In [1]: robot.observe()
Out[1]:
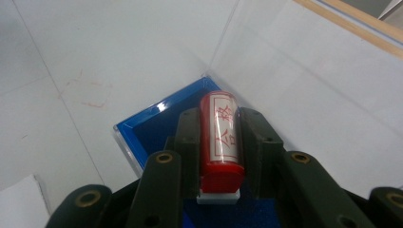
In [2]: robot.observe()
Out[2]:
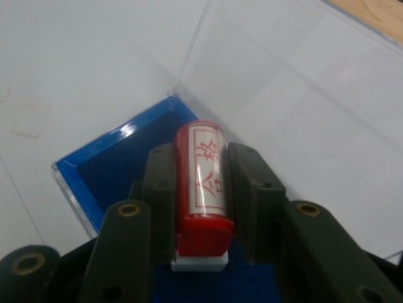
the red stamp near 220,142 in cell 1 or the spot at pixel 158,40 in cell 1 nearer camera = red stamp near 220,142 in cell 1
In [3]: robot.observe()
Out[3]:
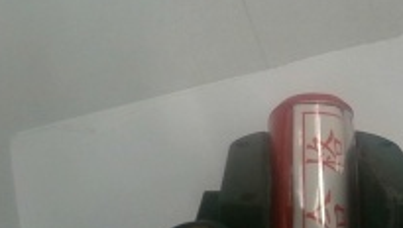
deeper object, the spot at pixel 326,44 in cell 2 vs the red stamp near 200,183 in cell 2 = spot at pixel 326,44 in cell 2
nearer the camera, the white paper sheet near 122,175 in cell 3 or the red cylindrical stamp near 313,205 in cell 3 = red cylindrical stamp
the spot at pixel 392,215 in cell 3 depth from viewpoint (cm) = 7
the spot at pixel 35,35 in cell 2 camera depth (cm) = 21
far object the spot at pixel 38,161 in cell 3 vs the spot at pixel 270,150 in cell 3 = spot at pixel 38,161 in cell 3
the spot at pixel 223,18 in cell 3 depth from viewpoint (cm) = 17
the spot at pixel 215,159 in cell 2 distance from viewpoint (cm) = 9
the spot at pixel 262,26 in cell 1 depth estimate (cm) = 24
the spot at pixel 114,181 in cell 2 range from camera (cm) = 14
